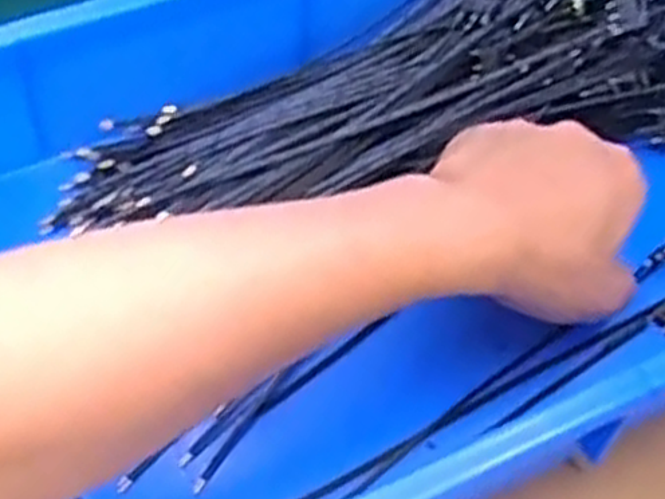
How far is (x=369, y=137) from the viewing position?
1.759 feet

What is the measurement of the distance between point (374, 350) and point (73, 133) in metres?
0.191

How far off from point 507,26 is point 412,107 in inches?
2.49

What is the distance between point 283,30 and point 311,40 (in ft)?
0.054

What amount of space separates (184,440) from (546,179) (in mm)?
184

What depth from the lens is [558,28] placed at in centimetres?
54.9

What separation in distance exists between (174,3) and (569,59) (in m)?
0.200

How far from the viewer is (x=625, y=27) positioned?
0.547m

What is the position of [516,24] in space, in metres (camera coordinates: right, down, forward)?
(0.093, -0.112, 0.546)

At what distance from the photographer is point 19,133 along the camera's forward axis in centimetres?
50.8

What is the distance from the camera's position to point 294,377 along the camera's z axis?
46.2 cm

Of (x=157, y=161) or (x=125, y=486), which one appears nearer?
(x=125, y=486)

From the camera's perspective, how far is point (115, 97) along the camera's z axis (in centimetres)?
53.2

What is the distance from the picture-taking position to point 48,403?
0.272 m

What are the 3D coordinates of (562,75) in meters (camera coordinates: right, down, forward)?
(0.117, -0.087, 0.547)

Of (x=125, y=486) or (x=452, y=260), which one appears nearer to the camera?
(x=452, y=260)

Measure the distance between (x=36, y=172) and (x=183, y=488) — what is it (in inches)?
7.52

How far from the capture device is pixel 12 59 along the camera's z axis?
0.485 m

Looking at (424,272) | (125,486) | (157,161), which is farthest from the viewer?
(157,161)

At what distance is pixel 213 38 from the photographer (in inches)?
21.36

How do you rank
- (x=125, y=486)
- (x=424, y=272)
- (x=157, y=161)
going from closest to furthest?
(x=424, y=272) < (x=125, y=486) < (x=157, y=161)

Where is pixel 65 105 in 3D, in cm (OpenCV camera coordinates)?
(-13.2, -7.0, 51.7)

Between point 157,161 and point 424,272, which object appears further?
point 157,161
